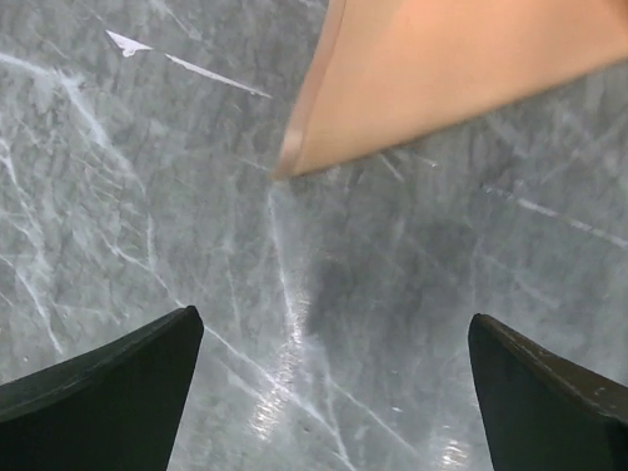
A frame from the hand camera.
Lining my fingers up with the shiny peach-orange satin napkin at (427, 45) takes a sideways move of 42 mm to the right.
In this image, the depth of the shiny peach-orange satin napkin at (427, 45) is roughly 250 mm.
